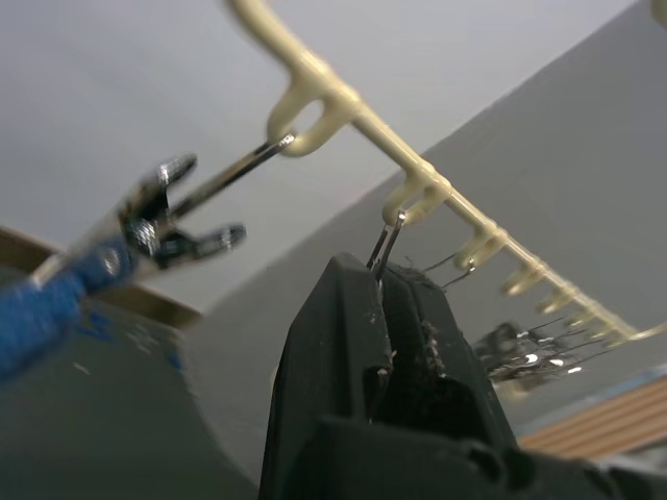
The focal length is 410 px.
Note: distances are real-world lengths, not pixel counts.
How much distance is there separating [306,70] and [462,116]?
845mm

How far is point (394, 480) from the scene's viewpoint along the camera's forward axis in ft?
0.15

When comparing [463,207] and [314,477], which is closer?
[314,477]

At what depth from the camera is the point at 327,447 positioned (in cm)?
4.6

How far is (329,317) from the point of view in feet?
0.24

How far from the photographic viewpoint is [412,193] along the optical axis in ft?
0.47

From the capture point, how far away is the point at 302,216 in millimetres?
980

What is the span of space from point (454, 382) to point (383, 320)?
1.5 centimetres

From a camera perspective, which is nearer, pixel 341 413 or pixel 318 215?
pixel 341 413

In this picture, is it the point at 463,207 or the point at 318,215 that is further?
the point at 318,215

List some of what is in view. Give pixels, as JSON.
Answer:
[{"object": "metal clip", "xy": [386, 238]}]

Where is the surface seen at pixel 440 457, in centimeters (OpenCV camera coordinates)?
(1.3, 2.4, 4.8)

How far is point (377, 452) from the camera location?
46 mm

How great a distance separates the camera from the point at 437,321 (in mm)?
75

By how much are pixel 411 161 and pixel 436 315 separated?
75mm

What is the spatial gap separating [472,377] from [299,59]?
0.08m

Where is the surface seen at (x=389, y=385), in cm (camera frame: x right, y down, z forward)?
(1.0, 2.3, 6.9)

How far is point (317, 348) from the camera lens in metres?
0.07
